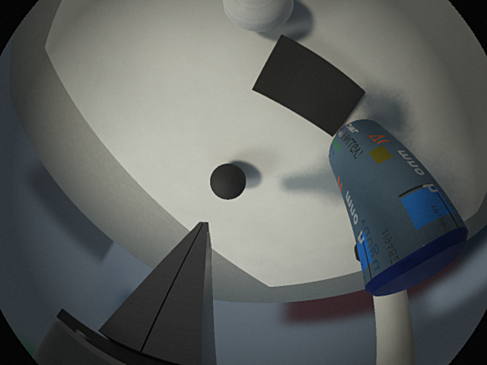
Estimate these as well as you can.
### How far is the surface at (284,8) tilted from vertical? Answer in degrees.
34

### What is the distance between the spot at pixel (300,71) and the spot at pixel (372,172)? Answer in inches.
3.1

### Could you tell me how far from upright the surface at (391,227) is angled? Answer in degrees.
0

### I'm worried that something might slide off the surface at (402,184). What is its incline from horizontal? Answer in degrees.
90

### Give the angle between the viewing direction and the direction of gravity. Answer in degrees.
41

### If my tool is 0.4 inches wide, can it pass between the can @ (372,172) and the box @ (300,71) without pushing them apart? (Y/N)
N

